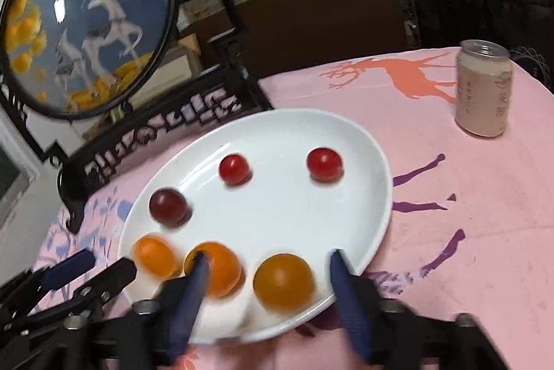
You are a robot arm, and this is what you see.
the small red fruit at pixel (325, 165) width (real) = 3.1 cm
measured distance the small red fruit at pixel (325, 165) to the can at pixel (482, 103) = 17.2 cm
